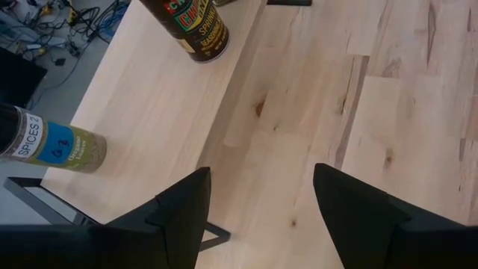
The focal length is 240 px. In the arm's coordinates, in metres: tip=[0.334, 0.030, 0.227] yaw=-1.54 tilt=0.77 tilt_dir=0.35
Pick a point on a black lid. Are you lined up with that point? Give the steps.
Black lid: at (9, 113)
Spot straight below the gripper: (301, 213)
Error right in the picture ≈ -0.202 m
Error up in the picture ≈ 0.065 m
Picture right, in the arm's axes = (cos(yaw), sin(yaw)) = (cos(-1.54), sin(-1.54)) = (0.031, -1.000)
Picture up, in the arm's axes = (-sin(yaw), cos(yaw)) = (1.000, 0.031)
Move = error right × picture right + error up × picture up = -0.202 × (0.031, -1.000) + 0.065 × (1.000, 0.031) = (0.059, 0.204) m
Target = tip + move = (0.334, 0.030) + (0.059, 0.204) = (0.393, 0.234) m
Distance to move = √(0.059² + 0.204²) = 0.212 m
Lined up (within 0.02 m)? 0.212 ≥ 0.02, so no
